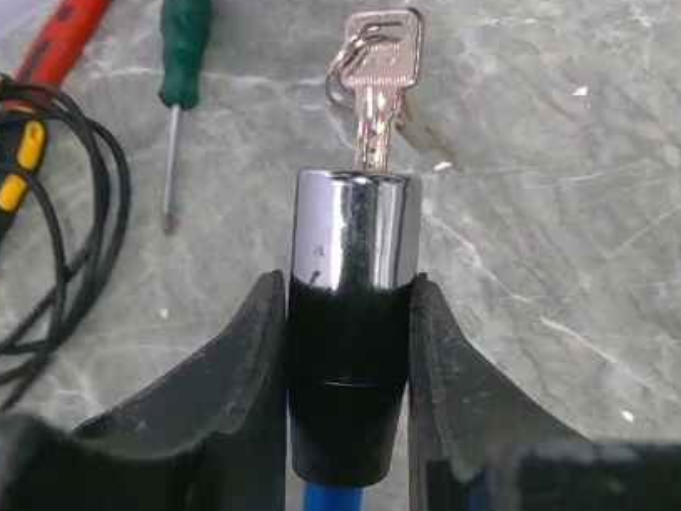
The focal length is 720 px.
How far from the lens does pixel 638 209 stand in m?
0.271

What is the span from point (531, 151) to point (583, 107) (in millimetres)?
28

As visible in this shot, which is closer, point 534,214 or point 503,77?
point 534,214

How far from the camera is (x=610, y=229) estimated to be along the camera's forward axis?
27.4cm

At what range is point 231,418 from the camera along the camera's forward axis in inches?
3.15

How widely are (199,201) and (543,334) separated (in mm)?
192

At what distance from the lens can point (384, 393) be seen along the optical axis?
0.088 meters

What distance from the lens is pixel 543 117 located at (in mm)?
303

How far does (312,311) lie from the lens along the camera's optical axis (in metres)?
0.131

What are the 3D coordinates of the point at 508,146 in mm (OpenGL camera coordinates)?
(73, 47, -306)

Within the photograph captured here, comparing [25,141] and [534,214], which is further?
[25,141]

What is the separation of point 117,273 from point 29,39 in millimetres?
218

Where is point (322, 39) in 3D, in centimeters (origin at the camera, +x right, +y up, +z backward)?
(-0.9, 11.5, -37.8)

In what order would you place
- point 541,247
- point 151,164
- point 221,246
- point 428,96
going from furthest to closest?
point 151,164 > point 221,246 > point 428,96 > point 541,247

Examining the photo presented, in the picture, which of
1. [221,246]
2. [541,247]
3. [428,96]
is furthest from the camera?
[221,246]

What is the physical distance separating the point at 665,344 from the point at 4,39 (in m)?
0.479

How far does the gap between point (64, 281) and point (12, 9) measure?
0.305 metres

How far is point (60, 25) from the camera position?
46.4 centimetres

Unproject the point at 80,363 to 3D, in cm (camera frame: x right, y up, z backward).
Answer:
(-13.0, -5.4, -37.7)

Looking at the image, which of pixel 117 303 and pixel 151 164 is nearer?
pixel 117 303

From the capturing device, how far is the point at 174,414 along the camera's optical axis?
0.270 feet

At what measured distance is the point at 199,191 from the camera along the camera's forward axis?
0.380 meters
